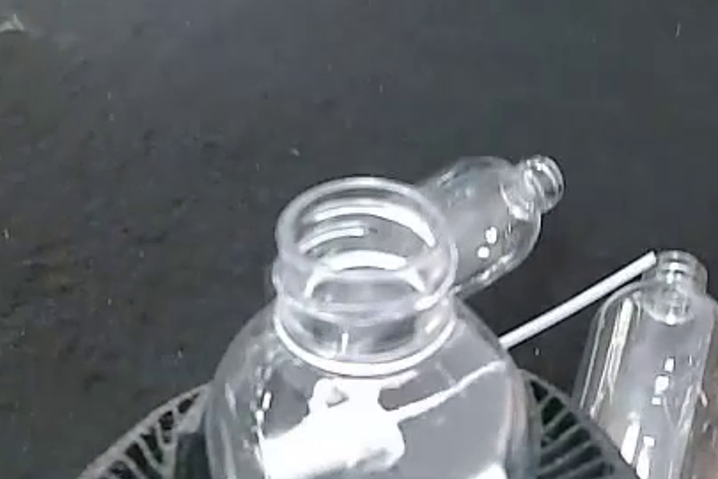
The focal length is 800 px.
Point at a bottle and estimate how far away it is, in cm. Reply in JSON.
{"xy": [367, 412], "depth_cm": 10.2}
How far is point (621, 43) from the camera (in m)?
0.386
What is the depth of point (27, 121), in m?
0.347
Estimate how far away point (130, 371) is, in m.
0.266
